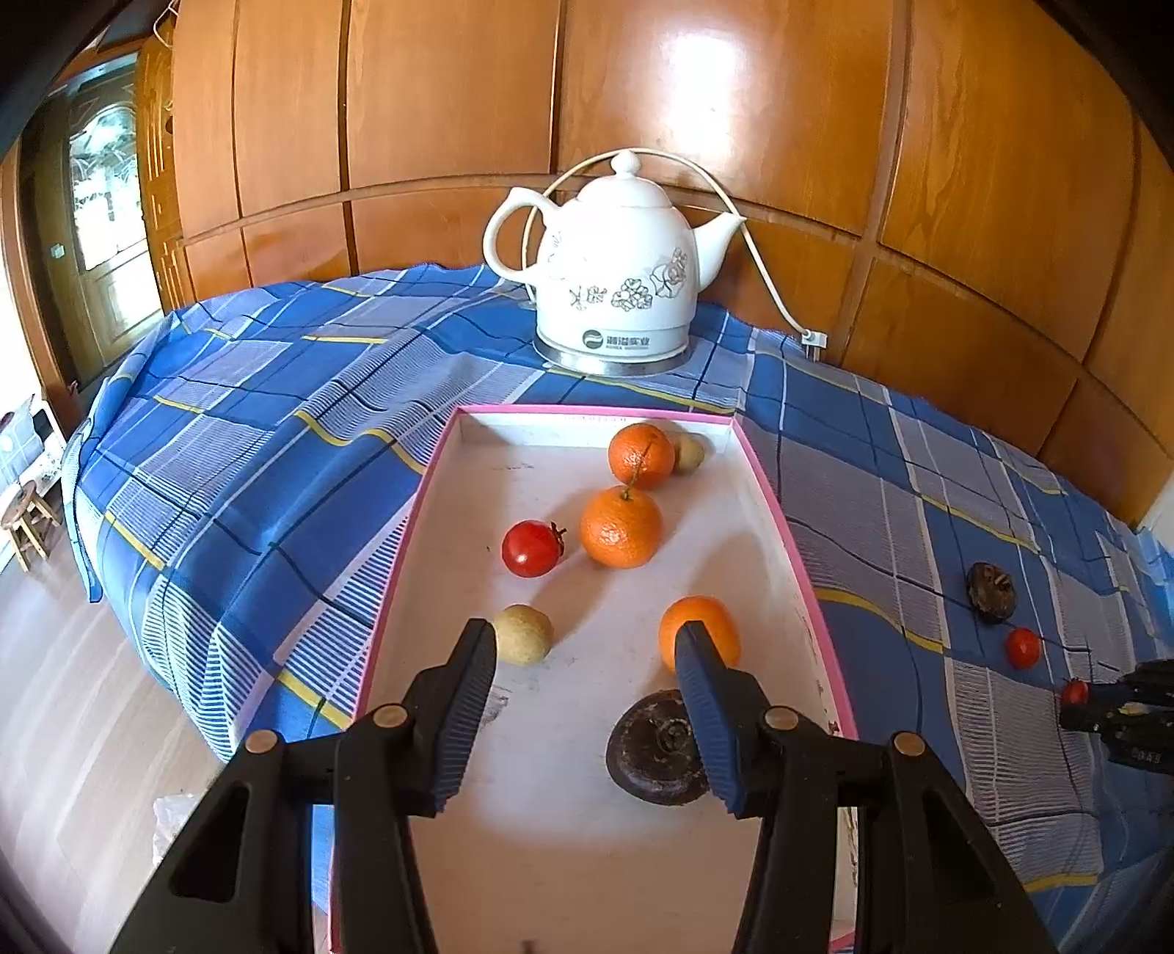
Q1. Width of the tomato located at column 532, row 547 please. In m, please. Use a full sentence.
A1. The breadth of the tomato located at column 532, row 547 is about 0.030 meters.

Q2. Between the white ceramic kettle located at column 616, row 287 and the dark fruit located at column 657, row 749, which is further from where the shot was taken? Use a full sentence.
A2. Of the dark fruit located at column 657, row 749 and the white ceramic kettle located at column 616, row 287, the more remote from the camera is the white ceramic kettle.

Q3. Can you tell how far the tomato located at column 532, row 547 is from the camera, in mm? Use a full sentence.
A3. Seen from the camera, the tomato located at column 532, row 547 lies at a depth of 209 millimeters.

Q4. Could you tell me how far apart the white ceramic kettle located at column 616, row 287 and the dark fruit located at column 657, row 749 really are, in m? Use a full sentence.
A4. The direct distance between the white ceramic kettle located at column 616, row 287 and the dark fruit located at column 657, row 749 works out to 0.319 meters.

